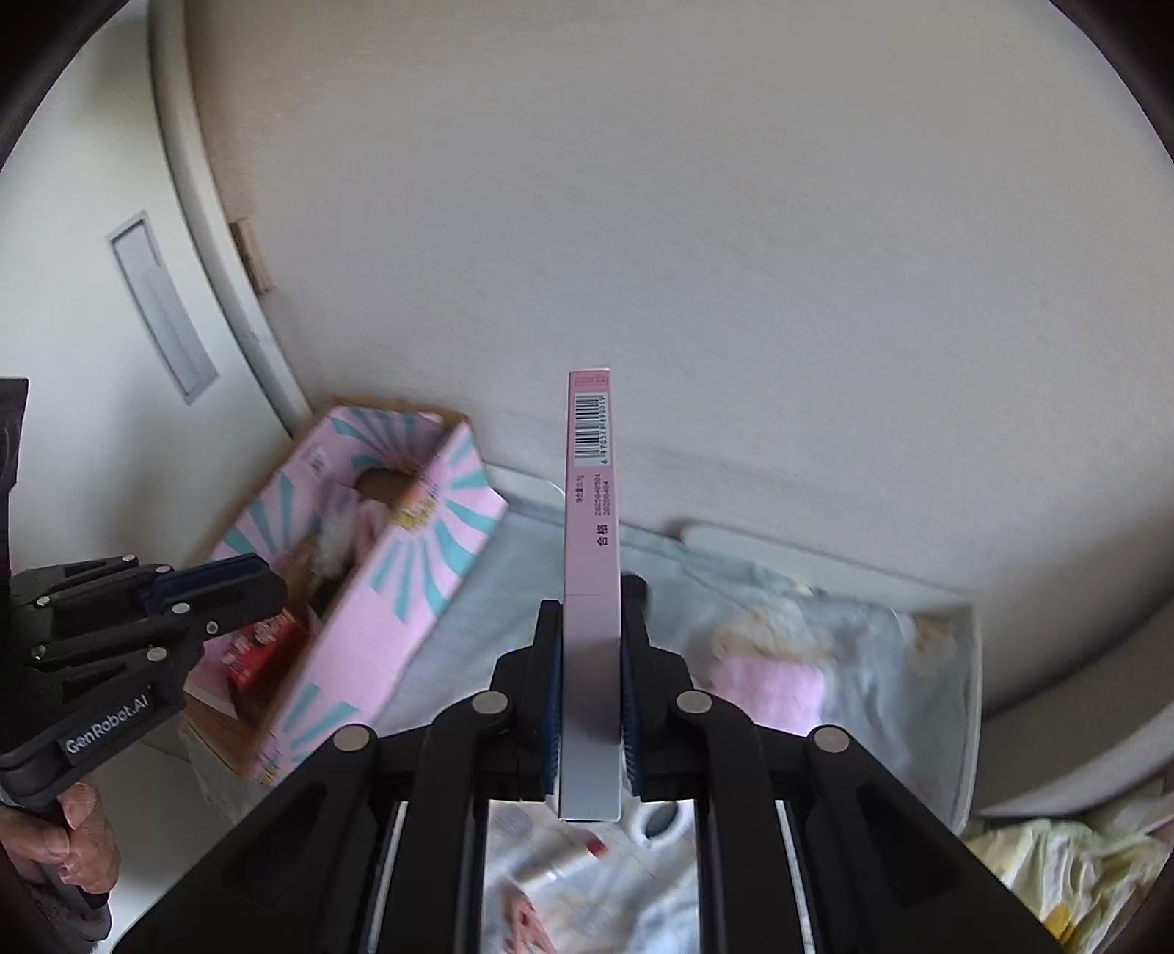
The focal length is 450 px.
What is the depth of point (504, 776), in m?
0.062
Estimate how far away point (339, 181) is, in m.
0.220
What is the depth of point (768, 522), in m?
0.311
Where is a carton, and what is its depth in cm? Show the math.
Location: (591, 514)
Edges: (564, 594), (620, 596)
Apparent size = √((620 - 564)² + (596 - 594)²) = 56 px
Physical size ≈ 1.3 cm
Distance = focal length · physical size / apparent size = 450 · 1.3 / 56 = 10.4 cm
